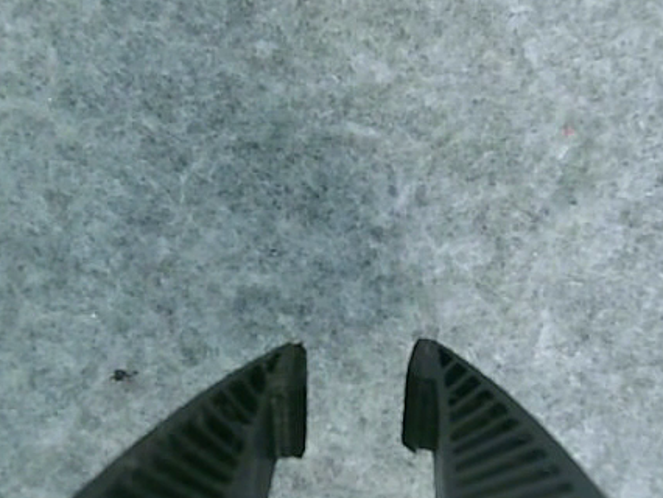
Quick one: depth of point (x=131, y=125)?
Approx. 5.9 inches
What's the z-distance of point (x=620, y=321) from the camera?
Approx. 5.5 inches
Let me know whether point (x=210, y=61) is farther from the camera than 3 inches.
Yes
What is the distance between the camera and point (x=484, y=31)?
Approx. 5.6 inches
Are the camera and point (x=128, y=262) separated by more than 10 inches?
No
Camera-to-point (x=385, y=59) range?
Approx. 5.7 inches
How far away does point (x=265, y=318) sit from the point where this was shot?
Approx. 5.8 inches
